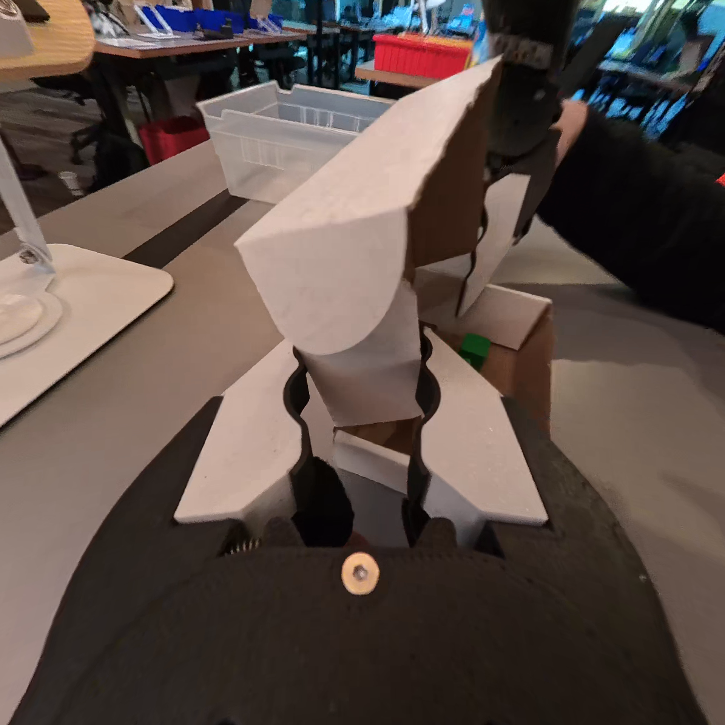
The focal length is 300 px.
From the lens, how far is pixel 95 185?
1953 millimetres

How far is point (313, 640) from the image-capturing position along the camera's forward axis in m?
0.04

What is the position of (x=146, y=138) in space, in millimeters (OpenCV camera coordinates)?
(-1519, -1572, 2137)

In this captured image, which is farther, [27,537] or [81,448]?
[81,448]

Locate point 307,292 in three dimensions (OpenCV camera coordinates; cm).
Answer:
(-1.5, -1.8, 8.0)

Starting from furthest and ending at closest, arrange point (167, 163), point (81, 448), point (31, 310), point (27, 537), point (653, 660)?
point (167, 163) > point (31, 310) > point (81, 448) > point (27, 537) > point (653, 660)

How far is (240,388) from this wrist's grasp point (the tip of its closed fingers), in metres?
0.07

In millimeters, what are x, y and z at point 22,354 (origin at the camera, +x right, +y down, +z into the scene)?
(-254, -6, 227)

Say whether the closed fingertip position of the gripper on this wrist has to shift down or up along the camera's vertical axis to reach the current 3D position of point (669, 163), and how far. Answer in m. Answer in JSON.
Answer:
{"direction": "up", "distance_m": 0.157}

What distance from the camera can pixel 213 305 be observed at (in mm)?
286

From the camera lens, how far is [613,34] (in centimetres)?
157.6

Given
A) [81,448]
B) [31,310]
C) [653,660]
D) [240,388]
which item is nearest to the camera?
[653,660]

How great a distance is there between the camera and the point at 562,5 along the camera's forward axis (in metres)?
0.14

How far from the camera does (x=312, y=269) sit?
76 millimetres

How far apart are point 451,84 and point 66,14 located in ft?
0.91

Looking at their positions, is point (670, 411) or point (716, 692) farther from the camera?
point (670, 411)

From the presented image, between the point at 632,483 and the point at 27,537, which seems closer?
the point at 27,537

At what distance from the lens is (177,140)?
6.777 ft

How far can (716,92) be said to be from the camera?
1.64 metres

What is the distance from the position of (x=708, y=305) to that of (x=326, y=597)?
0.45m

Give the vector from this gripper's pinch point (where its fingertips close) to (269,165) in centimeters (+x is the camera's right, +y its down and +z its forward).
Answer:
(-11.9, -23.7, 23.7)

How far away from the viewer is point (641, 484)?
0.21 metres

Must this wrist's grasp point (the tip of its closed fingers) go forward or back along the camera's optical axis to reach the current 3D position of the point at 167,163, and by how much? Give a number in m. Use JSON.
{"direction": "forward", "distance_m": 0.341}

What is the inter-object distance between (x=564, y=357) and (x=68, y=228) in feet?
1.80

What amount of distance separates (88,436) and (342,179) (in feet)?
0.74

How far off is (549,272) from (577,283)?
34mm

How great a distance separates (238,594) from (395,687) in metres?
0.03
